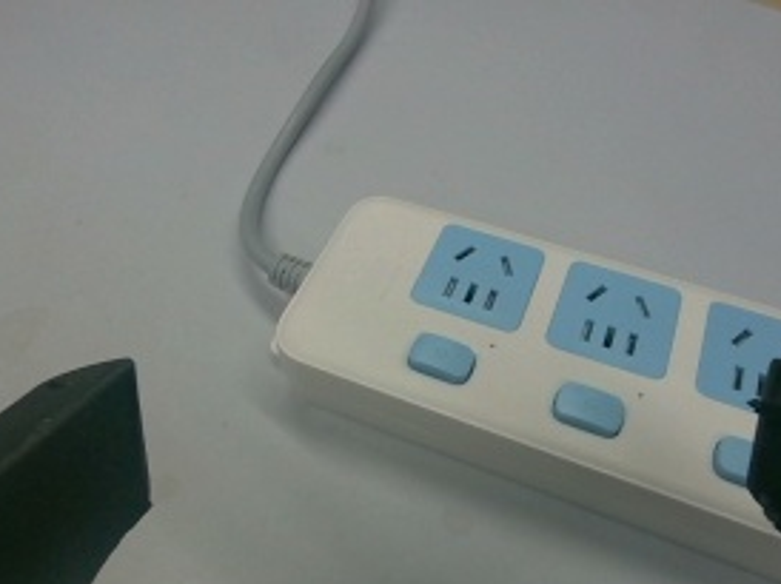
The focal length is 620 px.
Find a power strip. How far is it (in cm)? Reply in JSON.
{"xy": [557, 366], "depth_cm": 17.4}
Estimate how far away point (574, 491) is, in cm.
17.3
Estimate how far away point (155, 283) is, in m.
0.23
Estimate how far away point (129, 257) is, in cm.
24.0
